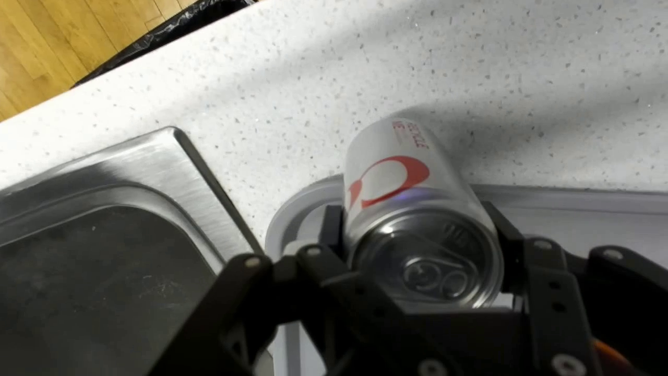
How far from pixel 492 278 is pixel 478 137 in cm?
12.5

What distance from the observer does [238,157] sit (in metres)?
0.253

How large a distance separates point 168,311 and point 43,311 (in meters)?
0.160

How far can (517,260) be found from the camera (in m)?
0.126

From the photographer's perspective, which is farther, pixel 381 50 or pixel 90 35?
pixel 90 35

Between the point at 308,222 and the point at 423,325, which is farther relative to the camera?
the point at 308,222

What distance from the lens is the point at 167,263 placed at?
0.337 m

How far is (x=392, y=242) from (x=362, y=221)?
0.013 meters

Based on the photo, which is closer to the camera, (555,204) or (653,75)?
(653,75)

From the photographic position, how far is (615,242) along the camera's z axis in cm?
25.9

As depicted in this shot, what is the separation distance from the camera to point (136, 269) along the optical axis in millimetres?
346

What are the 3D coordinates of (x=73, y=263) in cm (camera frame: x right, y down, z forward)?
(-24.4, 7.0, 35.5)

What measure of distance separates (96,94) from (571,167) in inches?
11.81

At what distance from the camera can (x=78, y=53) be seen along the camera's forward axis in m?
1.202

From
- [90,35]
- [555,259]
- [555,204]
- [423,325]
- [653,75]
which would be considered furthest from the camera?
[90,35]

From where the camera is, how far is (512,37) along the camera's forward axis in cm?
20.8

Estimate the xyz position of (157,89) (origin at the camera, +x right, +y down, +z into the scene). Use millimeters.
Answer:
(-110, -61, 235)

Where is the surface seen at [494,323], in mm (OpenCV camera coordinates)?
(39, 33, 94)

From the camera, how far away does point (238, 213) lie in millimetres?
277

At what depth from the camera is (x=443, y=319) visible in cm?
9.5

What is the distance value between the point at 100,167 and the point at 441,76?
0.229 meters

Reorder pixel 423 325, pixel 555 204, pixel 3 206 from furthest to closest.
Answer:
1. pixel 3 206
2. pixel 555 204
3. pixel 423 325

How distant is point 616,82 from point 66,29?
1.433m
